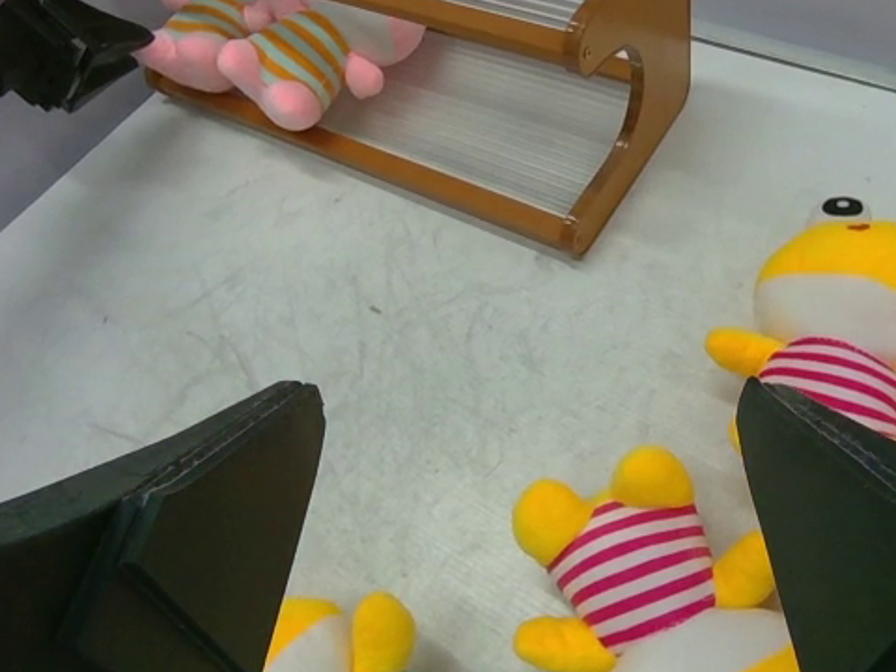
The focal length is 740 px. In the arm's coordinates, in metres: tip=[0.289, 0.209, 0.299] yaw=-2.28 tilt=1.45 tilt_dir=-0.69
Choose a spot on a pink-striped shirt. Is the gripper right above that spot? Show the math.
Pink-striped shirt: at (635, 575)
Spot straight below the gripper: (624, 607)
Gap right in the image ≈ 0.006 m
Gap up in the image ≈ 0.013 m
Image right, in the arm's axes = (cos(yaw), sin(yaw)) = (cos(-2.28), sin(-2.28)) = (-0.651, -0.759)
Image up, in the arm's axes = (-sin(yaw), cos(yaw)) = (0.759, -0.651)
Move = gap right × image right + gap up × image up = 0.006 × (-0.651, -0.759) + 0.013 × (0.759, -0.651) = (0.006, -0.013) m
Goal = tip + move = (0.289, 0.209) + (0.006, -0.013) = (0.295, 0.196) m
Length of the move = √(0.006² + (-0.013)²) = 0.014 m
Lined up (within 0.02 m)? 0.014 < 0.02, so yes
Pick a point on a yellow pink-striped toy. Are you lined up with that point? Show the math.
Yellow pink-striped toy: at (697, 665)
Spot straight below the gripper: (624, 607)
Gap right in the image ≈ 0.030 m
Gap up in the image ≈ -0.028 m
Image right, in the arm's axes = (cos(yaw), sin(yaw)) = (cos(-2.28), sin(-2.28)) = (-0.651, -0.759)
Image up, in the arm's axes = (-sin(yaw), cos(yaw)) = (0.759, -0.651)
Move = gap right × image right + gap up × image up = 0.030 × (-0.651, -0.759) + (-0.028) × (0.759, -0.651) = (-0.041, -0.005) m
Goal = tip + move = (0.289, 0.209) + (-0.041, -0.005) = (0.248, 0.204) m
Length of the move = √((-0.041)² + (-0.005)²) = 0.041 m
Lined up (within 0.02 m)? 0.041 ≥ 0.02, so no
